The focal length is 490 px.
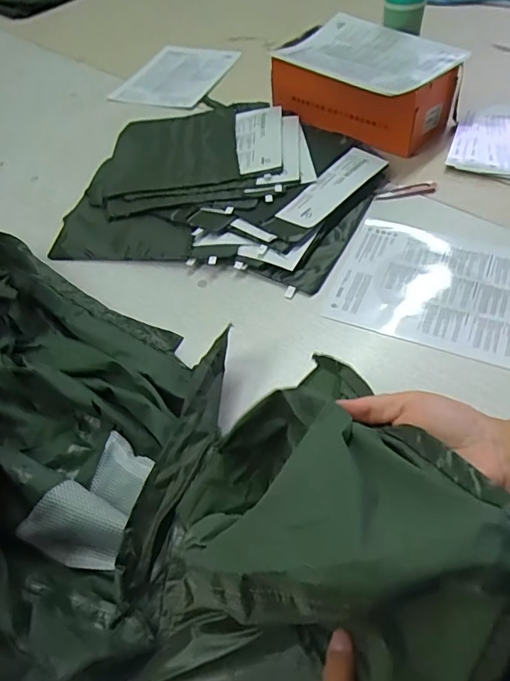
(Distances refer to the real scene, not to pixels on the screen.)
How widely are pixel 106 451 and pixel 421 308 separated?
424mm

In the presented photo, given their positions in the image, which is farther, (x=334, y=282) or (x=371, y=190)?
(x=371, y=190)

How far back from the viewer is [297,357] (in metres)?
0.60

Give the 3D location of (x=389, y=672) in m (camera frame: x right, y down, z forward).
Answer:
(0.076, 0.187, 0.278)

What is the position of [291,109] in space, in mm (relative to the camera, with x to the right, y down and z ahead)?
(70, -439, 940)

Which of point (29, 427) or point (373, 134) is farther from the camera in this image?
point (373, 134)

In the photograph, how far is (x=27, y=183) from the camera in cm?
91.2

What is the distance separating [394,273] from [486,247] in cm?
14.8

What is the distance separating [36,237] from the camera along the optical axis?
0.78 m

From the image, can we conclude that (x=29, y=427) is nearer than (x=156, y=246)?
Yes

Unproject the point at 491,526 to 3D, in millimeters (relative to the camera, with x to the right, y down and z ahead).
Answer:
(108, 84, 225)

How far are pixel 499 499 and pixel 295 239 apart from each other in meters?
0.52

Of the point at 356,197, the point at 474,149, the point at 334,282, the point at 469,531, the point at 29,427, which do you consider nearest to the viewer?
the point at 469,531

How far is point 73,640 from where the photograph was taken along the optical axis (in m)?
0.42

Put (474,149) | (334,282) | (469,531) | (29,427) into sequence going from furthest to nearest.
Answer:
(474,149) > (334,282) > (29,427) > (469,531)

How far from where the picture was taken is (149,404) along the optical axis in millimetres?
516

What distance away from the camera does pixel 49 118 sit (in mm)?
1059

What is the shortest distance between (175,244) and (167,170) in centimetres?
18.7

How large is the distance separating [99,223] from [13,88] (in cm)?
59.3

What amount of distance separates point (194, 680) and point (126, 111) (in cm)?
101.0

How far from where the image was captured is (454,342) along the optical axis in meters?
0.61

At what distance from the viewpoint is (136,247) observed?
0.74 meters

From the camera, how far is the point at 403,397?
340mm
